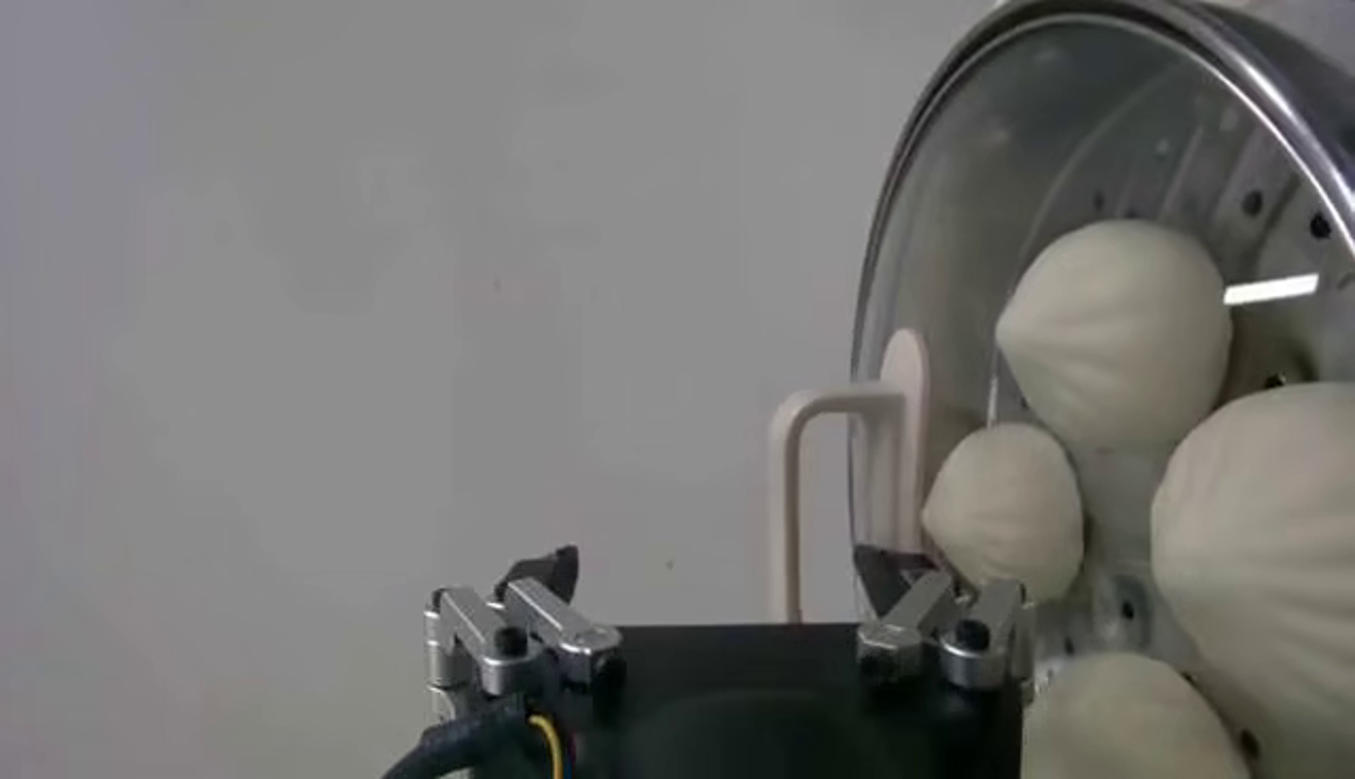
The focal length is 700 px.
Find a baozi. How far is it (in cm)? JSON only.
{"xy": [1112, 322], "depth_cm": 21.2}
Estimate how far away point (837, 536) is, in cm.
56.2
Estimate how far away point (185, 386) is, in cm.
54.9
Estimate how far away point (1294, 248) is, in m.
0.180
